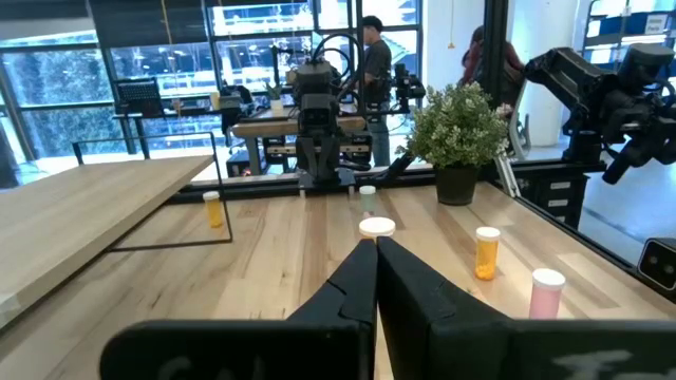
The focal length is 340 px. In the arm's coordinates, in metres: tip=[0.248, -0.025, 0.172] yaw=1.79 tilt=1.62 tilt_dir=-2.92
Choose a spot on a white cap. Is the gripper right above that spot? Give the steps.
White cap: at (547, 279)
Where the gripper would land: below the picture
Gap right in the picture ≈ 0.171 m
Gap up in the picture ≈ 0.175 m
Picture right, in the arm's axes = (cos(yaw), sin(yaw)) = (cos(1.79), sin(1.79)) = (-0.217, 0.976)
Picture up, in the arm's axes = (-sin(yaw), cos(yaw)) = (-0.976, -0.217)
Move = gap right * picture right + gap up * picture up = 0.171 * (-0.217, 0.976) + 0.175 * (-0.976, -0.217) = (-0.208, 0.129) m
Target = tip + move = (0.248, -0.025) + (-0.208, 0.129) = (0.040, 0.104) m
Distance to move = sqrt((-0.208)^2 + 0.129^2) = 0.245 m
Lined up (within 0.02 m)? 0.245 >= 0.02, so no
